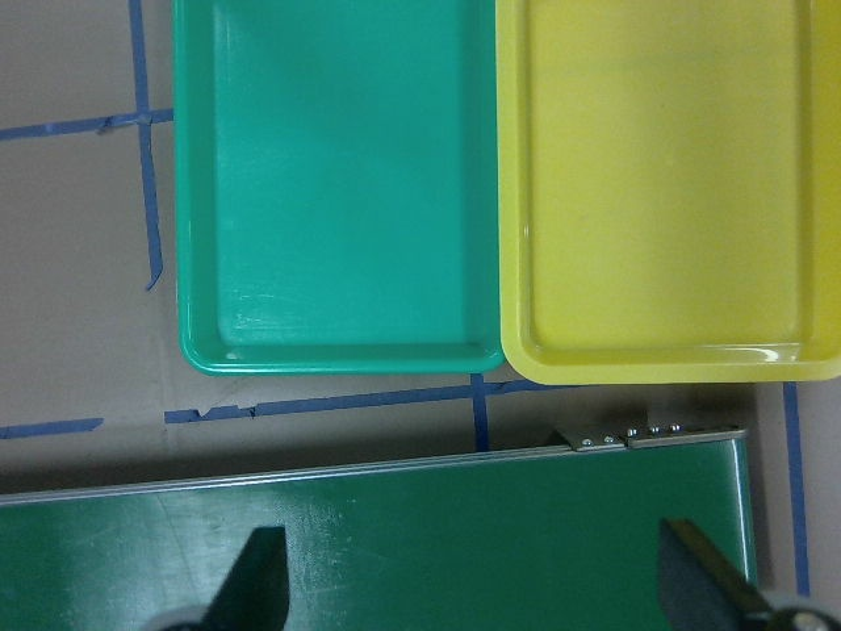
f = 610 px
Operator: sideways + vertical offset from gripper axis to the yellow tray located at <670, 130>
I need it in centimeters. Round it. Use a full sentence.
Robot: The in-plane displacement from the gripper axis to the yellow tray located at <670, 130> amounts to 17 centimeters to the right and 16 centimeters up.
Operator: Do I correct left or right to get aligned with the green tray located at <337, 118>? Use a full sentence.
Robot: To reach the green tray located at <337, 118>, the hand has to go left.
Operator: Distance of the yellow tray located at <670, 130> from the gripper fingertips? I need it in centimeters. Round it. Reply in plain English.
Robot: Straight-line range from the fingertips to the yellow tray located at <670, 130>: 40 centimeters.
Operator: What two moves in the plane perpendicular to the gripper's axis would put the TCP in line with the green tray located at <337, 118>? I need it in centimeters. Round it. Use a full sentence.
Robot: The sideways and vertical offset from the gripper's axis to the green tray located at <337, 118> is 8 centimeters to the left and 17 centimeters up.
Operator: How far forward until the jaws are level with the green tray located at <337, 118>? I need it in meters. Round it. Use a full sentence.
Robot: Ignoring sideways offset, the green tray located at <337, 118> is ahead of the fingertips along the gripper's pointing direction by 0.33 meters.
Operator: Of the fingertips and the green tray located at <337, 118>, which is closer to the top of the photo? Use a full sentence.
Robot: The green tray located at <337, 118> is nearer the top of the photo than the fingertips.
